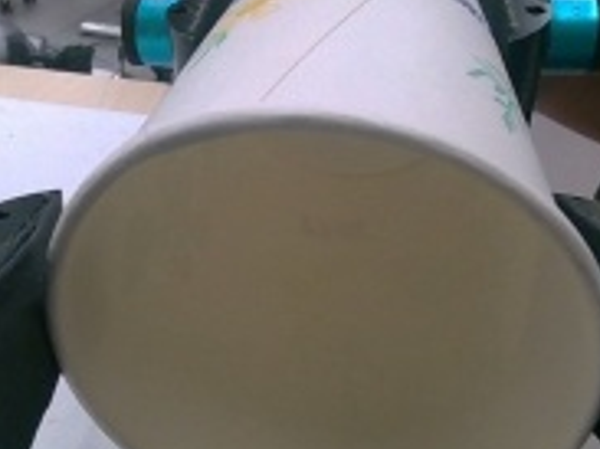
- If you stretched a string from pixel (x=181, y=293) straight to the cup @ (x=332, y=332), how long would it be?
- About 1.8 cm.
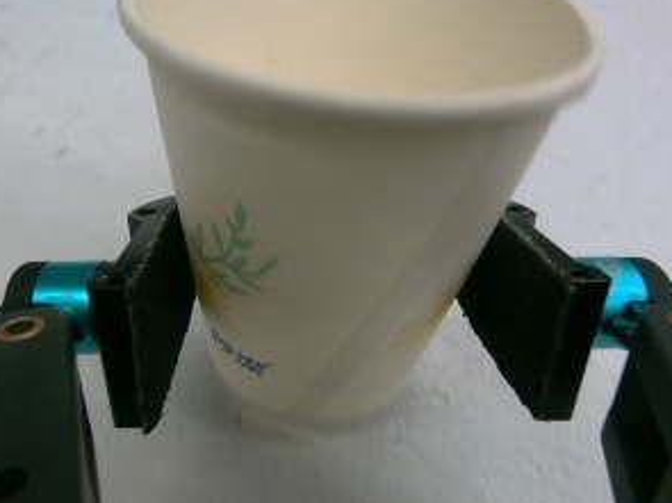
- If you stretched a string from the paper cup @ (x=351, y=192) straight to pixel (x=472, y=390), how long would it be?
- About 8.6 cm.
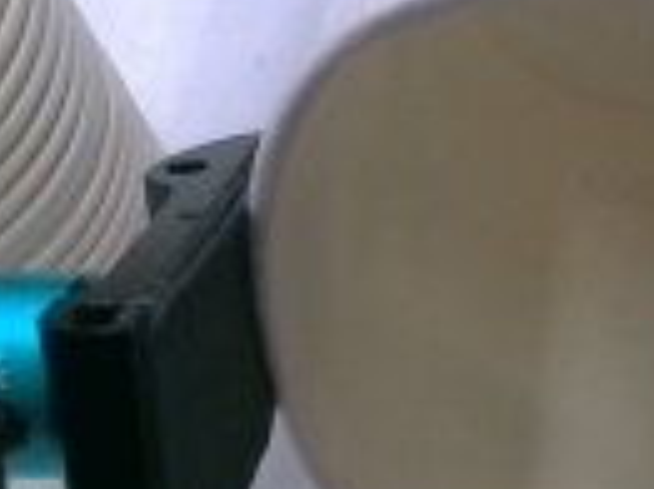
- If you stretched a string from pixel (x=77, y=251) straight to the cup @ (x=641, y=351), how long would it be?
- About 10.6 cm.
